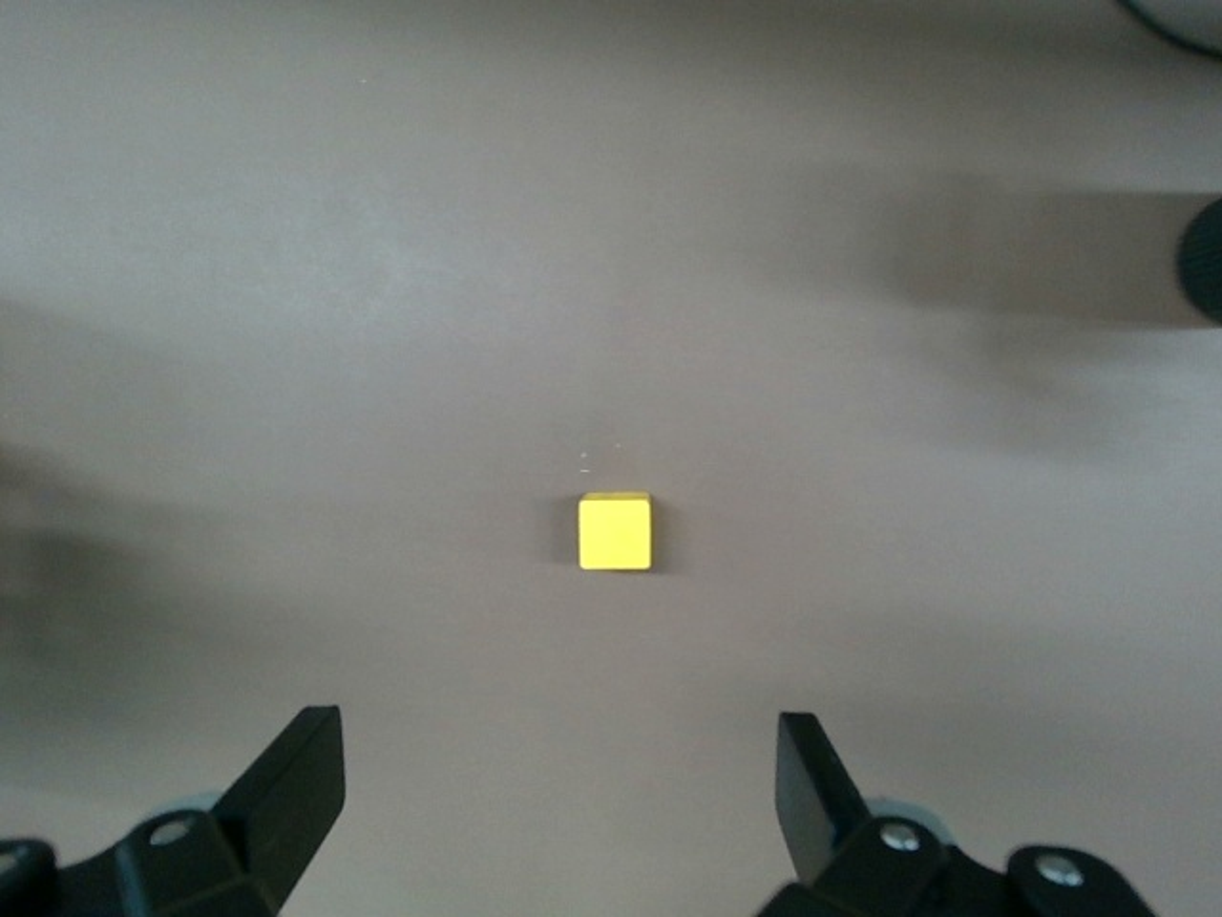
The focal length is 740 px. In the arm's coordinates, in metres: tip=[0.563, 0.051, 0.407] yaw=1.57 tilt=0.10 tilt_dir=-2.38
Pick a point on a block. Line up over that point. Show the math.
Block: at (615, 533)
Going straight down, the gripper lands at: (631, 523)
Error right in the image ~ -0.012 m
Error up in the image ~ -0.007 m
Image right, in the arm's axes = (cos(yaw), sin(yaw)) = (cos(1.57), sin(1.57)) = (0.001, 1.000)
Image up, in the arm's axes = (-sin(yaw), cos(yaw)) = (-1.000, 0.001)
Move = error right * image right + error up * image up = -0.012 * (0.001, 1.000) + (-0.007) * (-1.000, 0.001) = (0.007, -0.012) m
Goal = tip + move = (0.563, 0.051) + (0.007, -0.012) = (0.570, 0.039) m
Length of the move = sqrt(0.007**2 + (-0.012)**2) = 0.014 m
Lined up already (within 0.02 m)? 0.014 < 0.02, so yes
